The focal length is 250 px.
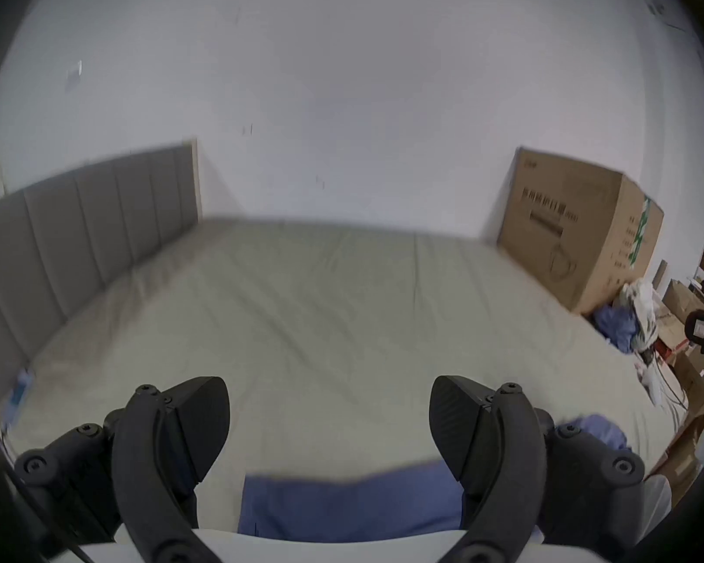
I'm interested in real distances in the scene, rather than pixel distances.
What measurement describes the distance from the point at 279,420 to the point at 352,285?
400mm

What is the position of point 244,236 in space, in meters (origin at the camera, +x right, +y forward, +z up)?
(-0.403, 0.857, 0.167)

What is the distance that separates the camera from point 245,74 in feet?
2.368

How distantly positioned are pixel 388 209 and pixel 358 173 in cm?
21.1

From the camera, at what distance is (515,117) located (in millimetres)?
833

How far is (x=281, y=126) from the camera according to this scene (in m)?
0.867

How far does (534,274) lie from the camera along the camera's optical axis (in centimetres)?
86.3

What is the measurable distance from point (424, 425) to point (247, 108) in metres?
1.200

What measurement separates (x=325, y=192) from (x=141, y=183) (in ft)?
2.425

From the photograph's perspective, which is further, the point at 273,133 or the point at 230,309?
the point at 273,133

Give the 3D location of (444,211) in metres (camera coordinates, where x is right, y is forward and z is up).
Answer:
(0.443, 1.087, 0.324)

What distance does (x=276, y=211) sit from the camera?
1061 mm

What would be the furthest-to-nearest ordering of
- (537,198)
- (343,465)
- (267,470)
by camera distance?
(537,198)
(343,465)
(267,470)

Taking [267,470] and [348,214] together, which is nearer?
[267,470]

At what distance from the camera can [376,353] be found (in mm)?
455

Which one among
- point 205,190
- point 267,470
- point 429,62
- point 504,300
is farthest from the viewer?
point 205,190

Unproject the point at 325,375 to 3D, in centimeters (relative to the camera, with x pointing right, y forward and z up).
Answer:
(-4.2, 39.9, -16.0)

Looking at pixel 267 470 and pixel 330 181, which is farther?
pixel 330 181

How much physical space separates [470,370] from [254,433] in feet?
1.294

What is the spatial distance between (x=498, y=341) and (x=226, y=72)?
136.9 centimetres

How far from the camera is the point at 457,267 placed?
817mm

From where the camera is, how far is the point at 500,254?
100.4 centimetres

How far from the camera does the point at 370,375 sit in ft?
1.352
